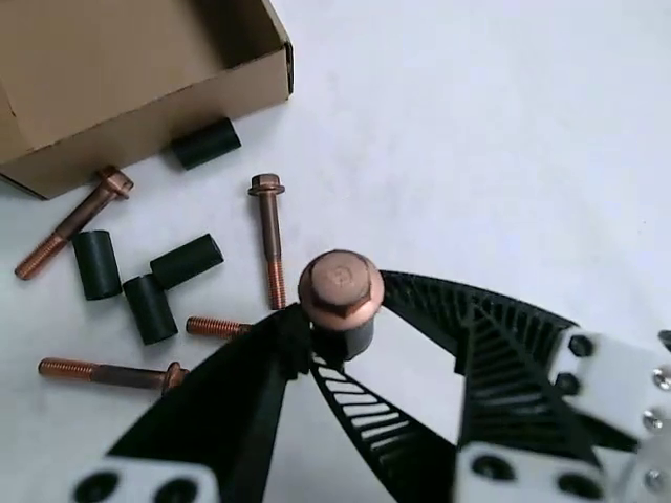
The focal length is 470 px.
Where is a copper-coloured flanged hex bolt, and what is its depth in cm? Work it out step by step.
Pixel: (115, 186)
Endpoints: (33, 277), (122, 174)
Apparent size = sqrt((122 - 33)^2 + (277 - 174)^2) = 136 px
True size ≈ 7.2 cm
Distance = focal length * true size / apparent size = 470 * 7.2 / 136 = 24.9 cm
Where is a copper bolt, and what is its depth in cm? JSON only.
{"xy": [52, 367], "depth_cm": 23.8}
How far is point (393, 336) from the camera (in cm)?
26.2
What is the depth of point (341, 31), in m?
0.30
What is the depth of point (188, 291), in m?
0.26
